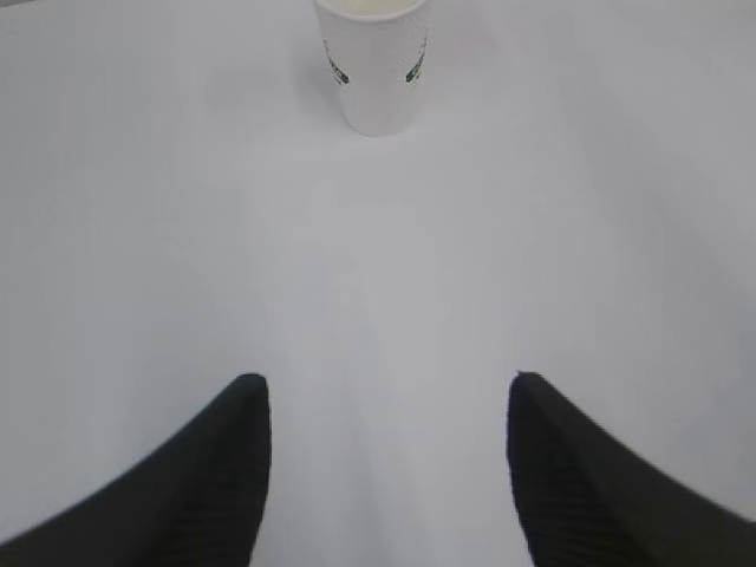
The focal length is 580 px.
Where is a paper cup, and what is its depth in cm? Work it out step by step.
Location: (376, 65)
Opposite edges: (330, 68), (422, 68)
Size in the image = 422 − 330 = 92 px
Real size ≈ 6.4 cm
Distance = focal length × real size / size in the image = 580 × 6.4 / 92 = 40.3 cm
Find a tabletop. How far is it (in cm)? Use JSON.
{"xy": [378, 272], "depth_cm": 39.0}
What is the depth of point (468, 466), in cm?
32.4
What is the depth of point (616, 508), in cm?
7.2
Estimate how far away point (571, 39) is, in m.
0.49
